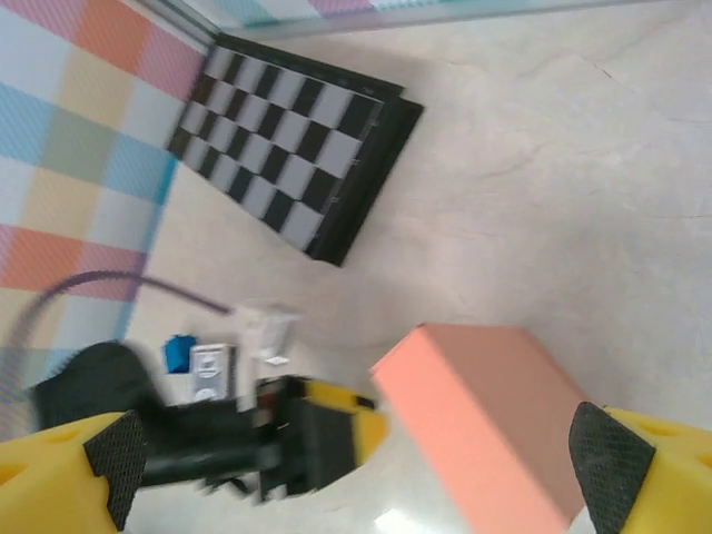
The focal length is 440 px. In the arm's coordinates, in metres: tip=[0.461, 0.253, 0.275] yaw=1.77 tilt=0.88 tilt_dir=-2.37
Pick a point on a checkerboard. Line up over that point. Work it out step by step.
Checkerboard: at (287, 132)
Spot straight below the gripper: (538, 397)
Error right in the picture ≈ -0.239 m
Error up in the picture ≈ 0.272 m
Picture right, in the arm's axes = (cos(yaw), sin(yaw)) = (cos(1.77), sin(1.77)) = (-0.198, 0.980)
Picture up, in the arm's axes = (-sin(yaw), cos(yaw)) = (-0.980, -0.198)
Move = error right × picture right + error up × picture up = -0.239 × (-0.198, 0.980) + 0.272 × (-0.980, -0.198) = (-0.219, -0.288) m
New position = tip + move = (0.461, 0.253) + (-0.219, -0.288) = (0.242, -0.035) m
Length of the move = √((-0.219)² + (-0.288)²) = 0.362 m
Lined up to begin with (within 0.02 m)? 0.362 ≥ 0.02, so no
